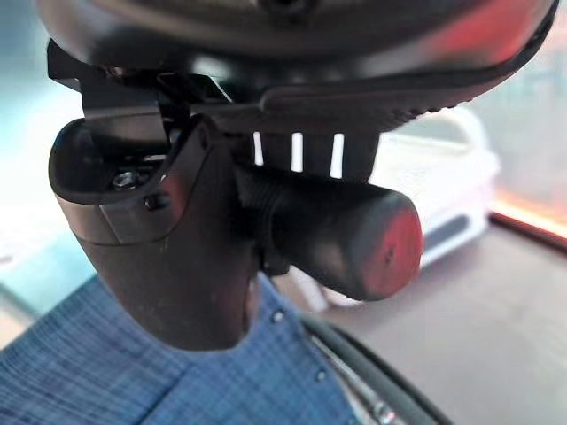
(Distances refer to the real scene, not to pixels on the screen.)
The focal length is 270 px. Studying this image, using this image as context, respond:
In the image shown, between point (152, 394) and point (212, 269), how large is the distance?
0.515 feet

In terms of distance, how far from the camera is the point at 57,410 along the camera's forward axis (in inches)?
5.60

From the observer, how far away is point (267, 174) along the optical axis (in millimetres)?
98

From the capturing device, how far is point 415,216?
0.280ft

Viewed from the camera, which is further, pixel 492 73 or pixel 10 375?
pixel 10 375

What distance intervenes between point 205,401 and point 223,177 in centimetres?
20.0

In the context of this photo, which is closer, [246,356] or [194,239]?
[194,239]

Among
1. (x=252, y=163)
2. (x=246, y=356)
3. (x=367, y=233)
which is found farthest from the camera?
(x=246, y=356)

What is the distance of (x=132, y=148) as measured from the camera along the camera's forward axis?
6.0cm

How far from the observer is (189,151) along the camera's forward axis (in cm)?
6.1

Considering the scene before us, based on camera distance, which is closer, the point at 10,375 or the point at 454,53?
the point at 454,53

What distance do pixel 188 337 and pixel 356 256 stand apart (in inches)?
2.16

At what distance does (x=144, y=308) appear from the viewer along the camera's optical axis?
72 millimetres

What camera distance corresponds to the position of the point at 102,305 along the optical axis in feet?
0.501

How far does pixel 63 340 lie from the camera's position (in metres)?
0.142

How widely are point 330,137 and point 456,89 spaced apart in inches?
1.81

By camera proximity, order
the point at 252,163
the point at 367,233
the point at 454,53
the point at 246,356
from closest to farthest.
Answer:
the point at 454,53 → the point at 367,233 → the point at 252,163 → the point at 246,356

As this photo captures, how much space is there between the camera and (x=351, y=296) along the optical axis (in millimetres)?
80

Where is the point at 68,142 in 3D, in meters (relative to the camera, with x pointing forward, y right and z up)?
(0.062, -0.049, 0.018)

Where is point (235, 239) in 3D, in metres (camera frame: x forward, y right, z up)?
(0.081, -0.014, -0.006)

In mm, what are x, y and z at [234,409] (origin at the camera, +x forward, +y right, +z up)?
(219, -39, -155)
